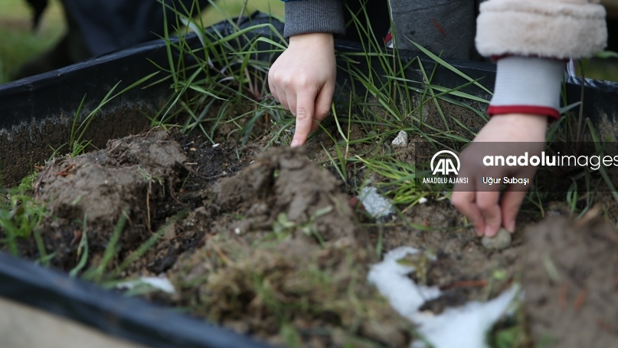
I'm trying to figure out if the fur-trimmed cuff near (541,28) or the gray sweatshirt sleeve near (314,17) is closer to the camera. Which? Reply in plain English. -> Of the gray sweatshirt sleeve near (314,17) and the fur-trimmed cuff near (541,28), the one nearer the lens is the fur-trimmed cuff.
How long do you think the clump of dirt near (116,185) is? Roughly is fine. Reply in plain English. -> The maximum extent of the clump of dirt near (116,185) is roughly 164 mm.
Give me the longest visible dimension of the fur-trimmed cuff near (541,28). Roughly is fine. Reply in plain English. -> The longest side of the fur-trimmed cuff near (541,28) is approximately 125 mm.
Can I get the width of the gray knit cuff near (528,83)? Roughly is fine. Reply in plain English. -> The span of the gray knit cuff near (528,83) from edge to edge is 66 mm.
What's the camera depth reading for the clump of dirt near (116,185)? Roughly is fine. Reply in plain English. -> Along the camera's viewing axis, the clump of dirt near (116,185) is 1187 mm out.
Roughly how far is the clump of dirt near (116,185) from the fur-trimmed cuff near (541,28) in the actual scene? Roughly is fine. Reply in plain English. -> In the real scene, the clump of dirt near (116,185) and the fur-trimmed cuff near (541,28) are separated by 474 mm, point to point.
